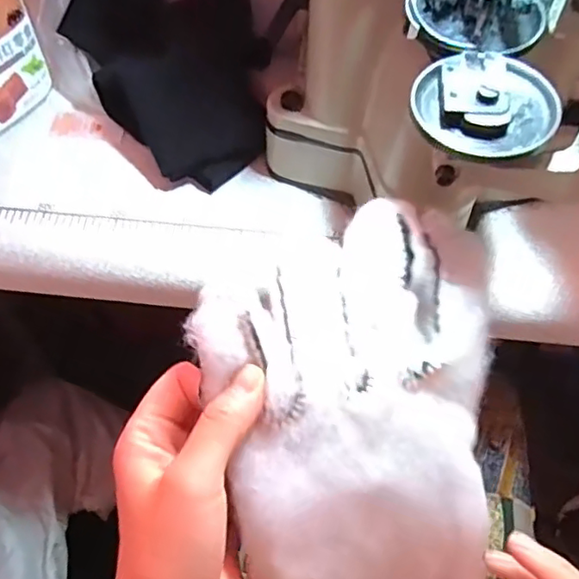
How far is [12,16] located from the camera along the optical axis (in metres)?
0.43

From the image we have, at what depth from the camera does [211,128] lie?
428mm

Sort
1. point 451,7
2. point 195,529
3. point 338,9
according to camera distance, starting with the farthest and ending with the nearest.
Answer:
point 338,9, point 451,7, point 195,529

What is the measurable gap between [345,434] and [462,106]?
13.9 centimetres

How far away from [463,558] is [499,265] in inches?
7.97

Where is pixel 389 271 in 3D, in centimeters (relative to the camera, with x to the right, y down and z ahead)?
(4.2, -0.5, 26.2)

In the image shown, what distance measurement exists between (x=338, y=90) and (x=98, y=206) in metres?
0.17

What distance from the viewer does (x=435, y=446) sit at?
0.25 m

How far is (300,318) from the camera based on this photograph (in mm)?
252

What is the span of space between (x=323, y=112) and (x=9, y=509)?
57.4 centimetres

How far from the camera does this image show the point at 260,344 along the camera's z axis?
0.24 metres

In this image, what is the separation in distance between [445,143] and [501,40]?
7.2 centimetres

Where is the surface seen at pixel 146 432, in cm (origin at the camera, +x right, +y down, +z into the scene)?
(-6.1, 6.2, 24.5)

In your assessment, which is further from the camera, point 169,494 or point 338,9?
point 338,9

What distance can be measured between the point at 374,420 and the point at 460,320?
0.193 feet

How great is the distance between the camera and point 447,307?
0.26 metres

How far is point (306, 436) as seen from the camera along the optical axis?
0.24 meters

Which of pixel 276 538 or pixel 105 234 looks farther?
pixel 105 234

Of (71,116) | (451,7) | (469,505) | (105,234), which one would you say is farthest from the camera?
(71,116)

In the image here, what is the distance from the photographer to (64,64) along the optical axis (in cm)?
47.7

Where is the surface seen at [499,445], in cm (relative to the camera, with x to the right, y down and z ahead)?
(17.6, 13.5, 49.3)

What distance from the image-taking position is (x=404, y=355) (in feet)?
0.84

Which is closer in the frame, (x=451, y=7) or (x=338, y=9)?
(x=451, y=7)
